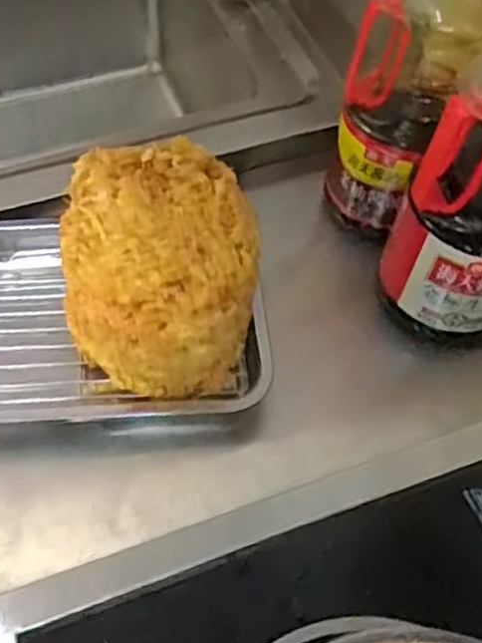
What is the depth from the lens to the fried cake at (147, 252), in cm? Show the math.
Edge pixels: (158, 140), (158, 398)
Real span across the view ≈ 20.3 cm
Span in the image = 398 - 140 = 258 px
Focal length ≈ 700 px
Distance = focal length * real span / span in the image = 700 * 20.3 / 258 = 55.1 cm
